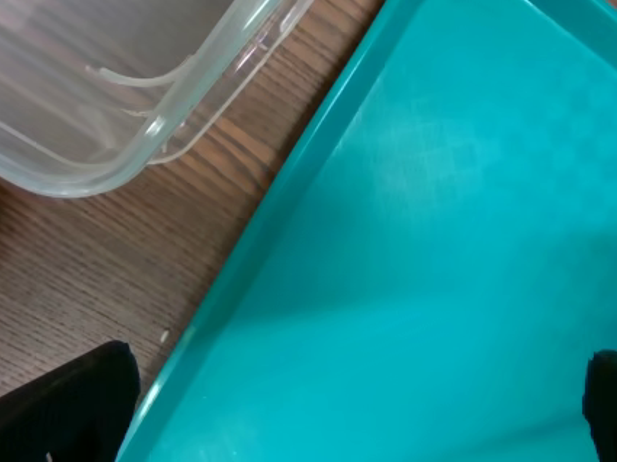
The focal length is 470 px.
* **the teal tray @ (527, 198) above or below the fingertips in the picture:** above
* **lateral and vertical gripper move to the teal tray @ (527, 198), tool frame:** right 8.3 cm and down 3.0 cm
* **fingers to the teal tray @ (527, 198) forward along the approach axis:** 14.2 cm
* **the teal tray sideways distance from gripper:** right 8.3 cm
